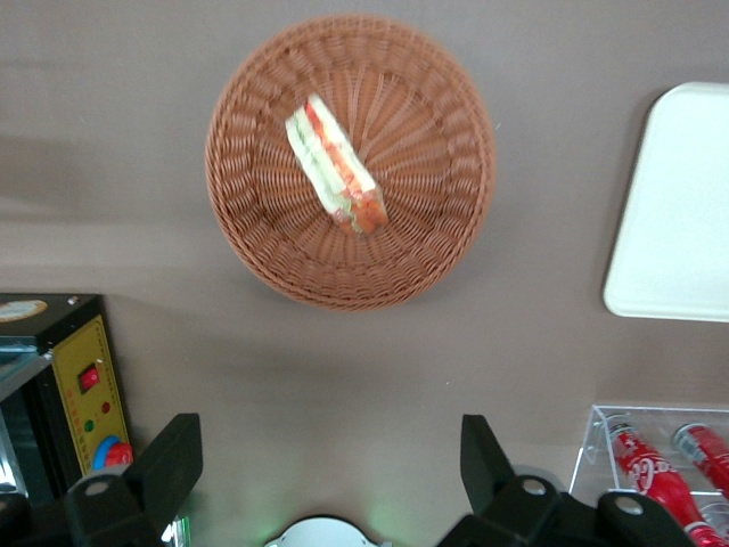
[request] Quick one: in the hand's frame, is the basket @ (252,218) up or down from the tool line, and how far in mm? Positive means down.
[reply] -65
[request] Which direction and how far sideways to align the fingertips with the basket in mm? Positive means right.
[reply] -115
[request] Advance the TCP 670 millimetres along its approach direction: would it remain short of the basket?
[reply] No.
